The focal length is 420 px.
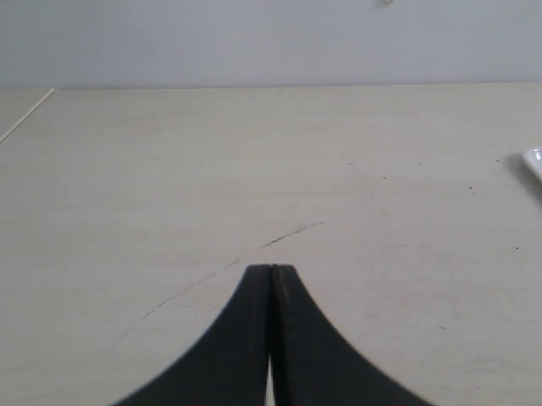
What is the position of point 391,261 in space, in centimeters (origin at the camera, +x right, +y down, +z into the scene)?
(10.3, 6.6, 35.3)

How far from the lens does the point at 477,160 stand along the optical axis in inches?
18.73

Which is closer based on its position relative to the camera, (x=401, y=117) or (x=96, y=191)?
(x=96, y=191)

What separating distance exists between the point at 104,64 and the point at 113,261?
1.387ft

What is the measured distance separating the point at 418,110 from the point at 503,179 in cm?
17.9

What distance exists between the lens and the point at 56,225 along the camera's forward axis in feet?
1.337

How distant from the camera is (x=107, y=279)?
1.143 feet

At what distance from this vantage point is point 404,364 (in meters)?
0.279

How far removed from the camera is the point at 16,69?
2.243ft

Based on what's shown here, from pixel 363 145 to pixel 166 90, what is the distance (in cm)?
34.0

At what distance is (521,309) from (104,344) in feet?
0.997

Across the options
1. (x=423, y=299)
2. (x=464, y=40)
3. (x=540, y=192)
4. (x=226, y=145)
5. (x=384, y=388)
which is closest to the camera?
(x=384, y=388)

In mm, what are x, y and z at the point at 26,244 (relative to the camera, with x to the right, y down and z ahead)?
(-223, 56, 386)

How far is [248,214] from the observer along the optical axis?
1.349 ft

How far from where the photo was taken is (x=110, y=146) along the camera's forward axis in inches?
20.85

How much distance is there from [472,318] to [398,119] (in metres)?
0.320

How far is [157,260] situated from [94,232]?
0.258 ft

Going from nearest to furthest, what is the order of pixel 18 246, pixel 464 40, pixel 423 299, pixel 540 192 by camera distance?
pixel 423 299
pixel 18 246
pixel 540 192
pixel 464 40

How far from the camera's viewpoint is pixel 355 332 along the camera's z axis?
0.983 ft

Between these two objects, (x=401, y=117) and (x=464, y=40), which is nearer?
(x=401, y=117)

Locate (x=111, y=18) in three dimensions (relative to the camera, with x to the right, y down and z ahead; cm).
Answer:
(-23.5, -24.7, 62.6)

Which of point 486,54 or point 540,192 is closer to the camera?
point 540,192

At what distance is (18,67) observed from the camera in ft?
2.232
